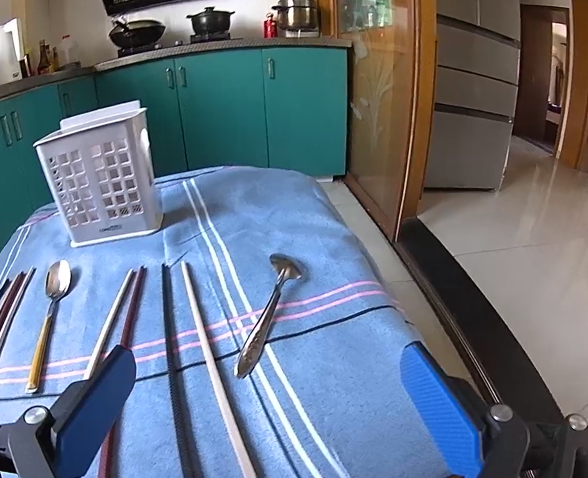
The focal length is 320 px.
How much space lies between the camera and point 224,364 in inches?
8.93

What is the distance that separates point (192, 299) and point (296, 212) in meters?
0.190

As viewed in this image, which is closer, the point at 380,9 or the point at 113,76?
the point at 380,9

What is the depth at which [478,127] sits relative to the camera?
148.8 cm

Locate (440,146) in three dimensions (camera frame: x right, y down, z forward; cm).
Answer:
(78.5, -49.9, 153.5)

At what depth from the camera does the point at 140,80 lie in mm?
1281

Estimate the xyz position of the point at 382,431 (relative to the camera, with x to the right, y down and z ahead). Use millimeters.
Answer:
(61, 125, 177)

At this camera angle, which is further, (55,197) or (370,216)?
(370,216)

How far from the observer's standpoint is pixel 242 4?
155.4cm

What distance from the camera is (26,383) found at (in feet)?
0.602

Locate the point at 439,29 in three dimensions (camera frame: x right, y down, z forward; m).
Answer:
(0.728, -1.026, 1.198)

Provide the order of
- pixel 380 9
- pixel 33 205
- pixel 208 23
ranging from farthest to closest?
pixel 208 23, pixel 380 9, pixel 33 205

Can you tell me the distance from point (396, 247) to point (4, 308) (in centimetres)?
123.7

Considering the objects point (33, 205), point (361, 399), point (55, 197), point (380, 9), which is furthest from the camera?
point (380, 9)

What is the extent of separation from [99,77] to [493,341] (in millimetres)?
1950

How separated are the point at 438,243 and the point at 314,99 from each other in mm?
898

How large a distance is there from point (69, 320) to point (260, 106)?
4.657 ft

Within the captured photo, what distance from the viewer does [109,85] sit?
1249 millimetres

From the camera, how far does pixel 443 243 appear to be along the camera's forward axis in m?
1.267

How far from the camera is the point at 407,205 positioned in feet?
3.896

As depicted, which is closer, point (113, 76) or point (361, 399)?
point (361, 399)

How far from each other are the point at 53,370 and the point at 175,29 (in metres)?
2.006

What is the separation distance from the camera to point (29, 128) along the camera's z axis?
2.440 feet
